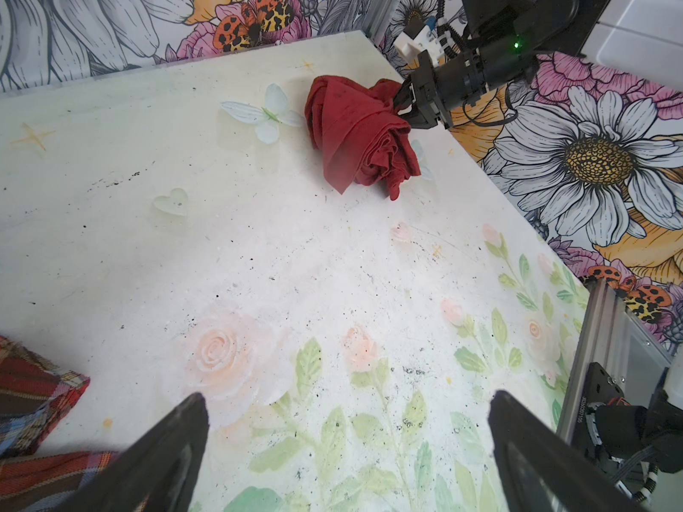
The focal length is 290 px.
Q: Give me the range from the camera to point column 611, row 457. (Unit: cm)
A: Around 41.0 cm.
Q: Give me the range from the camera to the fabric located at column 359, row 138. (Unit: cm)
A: Around 36.6 cm.
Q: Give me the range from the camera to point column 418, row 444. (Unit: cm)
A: Around 32.2 cm.
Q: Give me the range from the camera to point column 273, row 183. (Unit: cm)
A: Around 37.8 cm.
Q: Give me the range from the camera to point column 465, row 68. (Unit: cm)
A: Around 35.7 cm.
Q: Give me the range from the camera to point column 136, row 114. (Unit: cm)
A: Around 34.2 cm.
